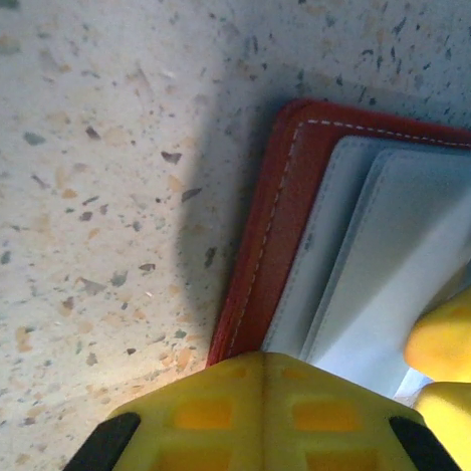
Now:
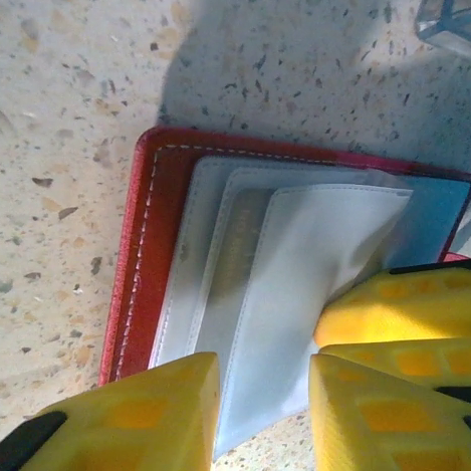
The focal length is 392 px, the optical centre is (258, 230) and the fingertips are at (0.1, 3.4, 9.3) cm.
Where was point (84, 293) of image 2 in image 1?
[195, 289]
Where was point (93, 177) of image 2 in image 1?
[222, 153]
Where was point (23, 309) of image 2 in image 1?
[133, 305]
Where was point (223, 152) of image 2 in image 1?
[362, 130]
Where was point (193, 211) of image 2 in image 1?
[325, 197]
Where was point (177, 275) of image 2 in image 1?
[298, 268]
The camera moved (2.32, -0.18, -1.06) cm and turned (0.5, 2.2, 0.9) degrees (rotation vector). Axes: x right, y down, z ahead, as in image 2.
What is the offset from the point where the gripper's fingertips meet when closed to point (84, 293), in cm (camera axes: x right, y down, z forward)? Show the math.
Match in image 1: (195, 289)
Lens distortion: small
Corrected for the turn = (195, 289) rotated by (-0.5, -2.2, -0.9) degrees = (180, 294)
Shift in x = 180 − 84 = 96 px
Pixels from centre = 180 − 258 = -78 px
Depth = (focal length × move right − pixels from centre × move ahead) ÷ shift = (392 × 2.32 − (-78) × (-1.06)) ÷ 96 = (909.44 − 82.68) ÷ 96 = 826.76 ÷ 96 = 8.6 cm
Right of the camera = (x − centre x) × depth ÷ focal length = (84 − 258) × 8.6 ÷ 392 = -3.8 cm
Down from the camera = (y − centre y) × depth ÷ focal length = (293 − 230) × 8.6 ÷ 392 = 1.4 cm
From the fingertips = (right, down, depth) − fingertips = (-3.8, 1.4, 8.6) − (0.1, 3.4, 9.3) = (-3.9, -2.0, -0.7) cm
Would the fingertips close on that exact spot? no
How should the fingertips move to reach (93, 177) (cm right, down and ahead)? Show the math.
Match in image 1: (222, 153)
Lens distortion: small
Corrected for the turn = (222, 153) rotated by (-0.5, -2.2, -0.9) degrees = (206, 157)
Shift in x = 206 − 93 = 113 px
Pixels from centre = 206 − 258 = -52 px
Depth = (focal length × move right − pixels from centre × move ahead) ÷ shift = (392 × 2.32 − (-52) × (-1.06)) ÷ 113 = (909.44 − 55.12) ÷ 113 = 854.32 ÷ 113 = 7.6 cm
Right of the camera = (x − centre x) × depth ÷ focal length = (93 − 258) × 7.6 ÷ 392 = -3.2 cm
Down from the camera = (y − centre y) × depth ÷ focal length = (177 − 230) × 7.6 ÷ 392 = -1.0 cm
From the fingertips = (right, down, depth) − fingertips = (-3.2, -1.0, 7.6) − (0.1, 3.4, 9.3) = (-3.3, -4.4, -1.7) cm
Would the fingertips close on that exact spot? no
